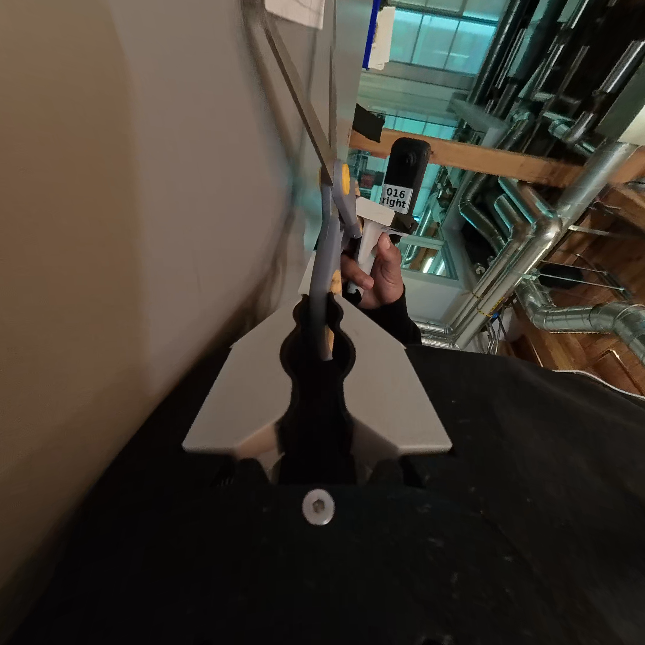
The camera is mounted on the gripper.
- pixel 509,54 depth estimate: 164.0 inches.
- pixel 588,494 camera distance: 7.2 inches.
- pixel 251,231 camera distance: 4.7 inches.
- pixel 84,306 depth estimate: 1.9 inches.
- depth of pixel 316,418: 8.6 inches.
